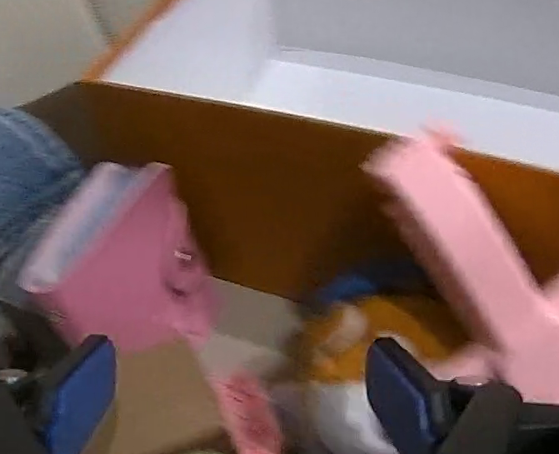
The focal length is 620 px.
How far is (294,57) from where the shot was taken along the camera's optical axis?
408 millimetres

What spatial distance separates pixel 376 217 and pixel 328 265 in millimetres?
41

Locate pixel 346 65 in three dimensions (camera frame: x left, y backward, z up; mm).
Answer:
(-44, -395, 105)

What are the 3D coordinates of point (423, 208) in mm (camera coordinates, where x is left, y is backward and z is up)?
(-44, -187, 5)

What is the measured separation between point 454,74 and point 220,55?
14.5cm

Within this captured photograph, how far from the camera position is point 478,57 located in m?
0.357

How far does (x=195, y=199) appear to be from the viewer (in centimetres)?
27.3

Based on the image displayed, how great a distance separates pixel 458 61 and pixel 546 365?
23.2 cm

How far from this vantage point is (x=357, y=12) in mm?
371

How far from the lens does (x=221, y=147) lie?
24.5cm

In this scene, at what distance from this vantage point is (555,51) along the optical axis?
0.338m

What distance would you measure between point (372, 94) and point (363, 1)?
60 millimetres

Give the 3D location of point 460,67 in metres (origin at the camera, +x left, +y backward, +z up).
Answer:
(-0.112, -0.366, 0.098)

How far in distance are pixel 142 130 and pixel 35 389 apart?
0.577 feet

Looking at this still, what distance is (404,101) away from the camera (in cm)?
38.3

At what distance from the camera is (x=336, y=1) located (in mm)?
374

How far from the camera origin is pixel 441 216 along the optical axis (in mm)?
187

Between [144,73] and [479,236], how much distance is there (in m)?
0.183
